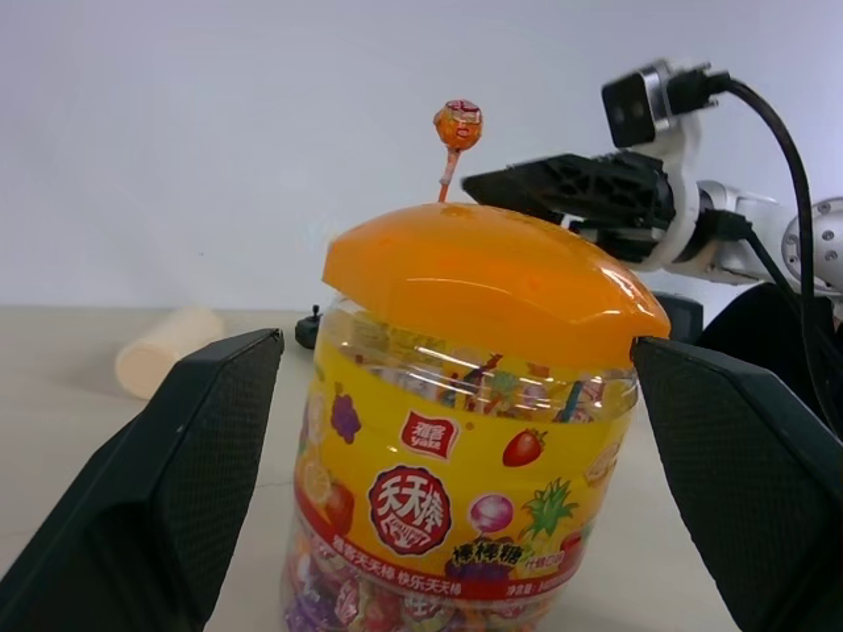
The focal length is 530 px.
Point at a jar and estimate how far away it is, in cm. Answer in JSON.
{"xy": [448, 500], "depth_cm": 15.9}
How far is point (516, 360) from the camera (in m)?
0.152
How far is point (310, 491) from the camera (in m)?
0.185
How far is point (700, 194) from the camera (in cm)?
29.0
